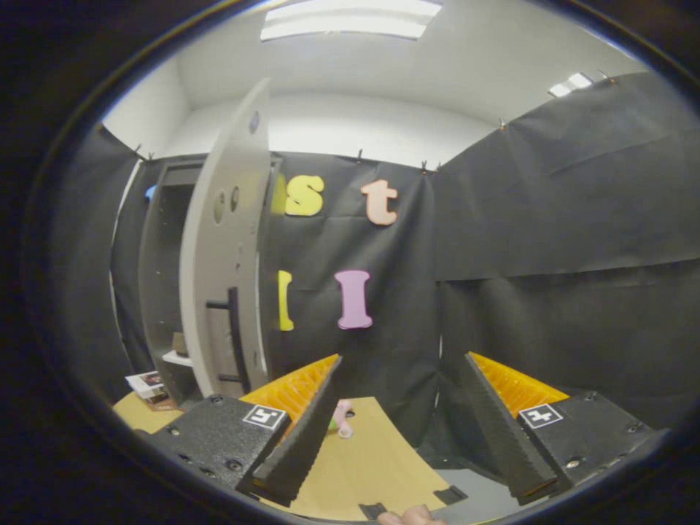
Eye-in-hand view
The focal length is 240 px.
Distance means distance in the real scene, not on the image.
Input: Now find how far the point at [373, 260] is from the point at [364, 360]. Round it.
Output: ~58 cm
Input: Which one is closer up, the point at [249, 295] or the point at [358, 256]?
Output: the point at [249, 295]
Input: Camera distance of the point at [321, 235]? Round it.
Output: ~114 cm
Input: If I'm looking through this camera, how far away is the point at [364, 360]? Round it.
Output: ~109 cm
